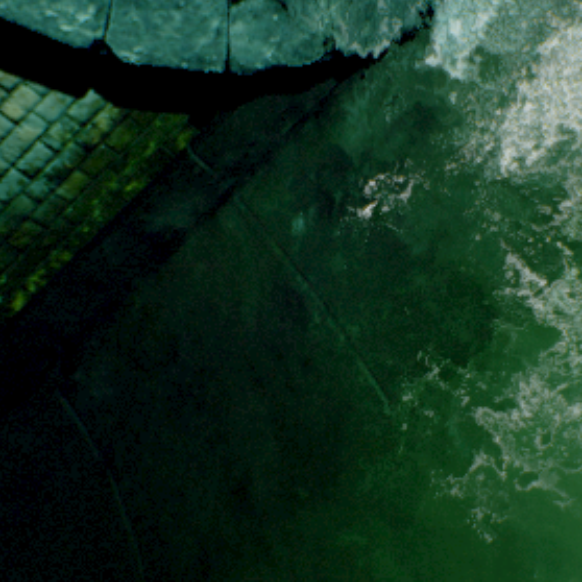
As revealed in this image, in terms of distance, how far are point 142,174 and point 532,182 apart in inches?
67.4

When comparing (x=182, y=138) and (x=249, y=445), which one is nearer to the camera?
(x=249, y=445)

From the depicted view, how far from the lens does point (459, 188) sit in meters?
2.65

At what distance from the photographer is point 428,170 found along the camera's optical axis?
2.76 m

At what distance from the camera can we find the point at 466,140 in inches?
107

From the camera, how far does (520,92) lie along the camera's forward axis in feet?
8.72

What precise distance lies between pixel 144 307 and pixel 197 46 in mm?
1211

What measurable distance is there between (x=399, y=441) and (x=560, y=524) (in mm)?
684

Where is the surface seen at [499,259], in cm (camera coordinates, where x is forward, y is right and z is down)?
(241, 79, -11)

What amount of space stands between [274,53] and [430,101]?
2.24ft

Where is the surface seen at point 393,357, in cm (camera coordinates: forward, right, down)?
(251, 40, 26)

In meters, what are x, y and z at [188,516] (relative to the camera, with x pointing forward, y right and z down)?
(2.78, -0.40, 0.93)

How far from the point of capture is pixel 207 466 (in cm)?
284

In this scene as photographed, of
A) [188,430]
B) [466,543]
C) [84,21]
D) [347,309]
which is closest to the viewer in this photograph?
[466,543]

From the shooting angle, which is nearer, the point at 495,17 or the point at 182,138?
the point at 495,17

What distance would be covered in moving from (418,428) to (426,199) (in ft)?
3.10

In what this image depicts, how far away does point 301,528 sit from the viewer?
256 cm

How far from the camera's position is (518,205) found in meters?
2.47

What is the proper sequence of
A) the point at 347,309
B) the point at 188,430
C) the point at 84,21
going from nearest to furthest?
the point at 84,21
the point at 347,309
the point at 188,430

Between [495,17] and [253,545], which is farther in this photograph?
[495,17]

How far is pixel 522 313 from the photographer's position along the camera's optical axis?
89.5 inches

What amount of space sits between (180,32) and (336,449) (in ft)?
5.36

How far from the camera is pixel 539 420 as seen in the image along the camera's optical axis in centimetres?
215
